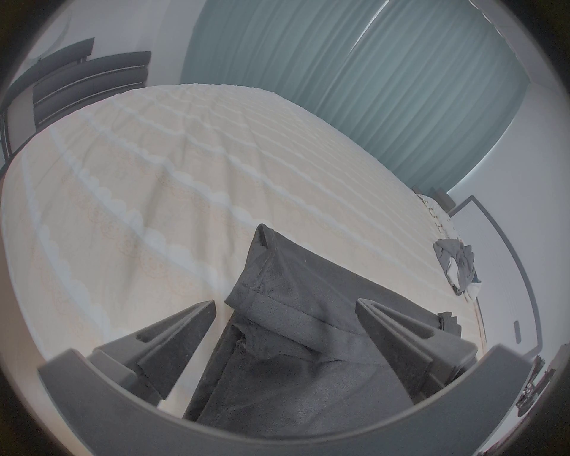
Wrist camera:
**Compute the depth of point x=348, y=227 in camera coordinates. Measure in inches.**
9.6 in

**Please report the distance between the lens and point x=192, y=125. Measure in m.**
0.221 m

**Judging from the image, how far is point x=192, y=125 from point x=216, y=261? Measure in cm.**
25.7 cm

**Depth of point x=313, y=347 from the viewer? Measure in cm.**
10.3 cm

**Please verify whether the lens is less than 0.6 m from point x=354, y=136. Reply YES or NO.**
NO

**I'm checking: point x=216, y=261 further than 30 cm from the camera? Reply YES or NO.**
NO

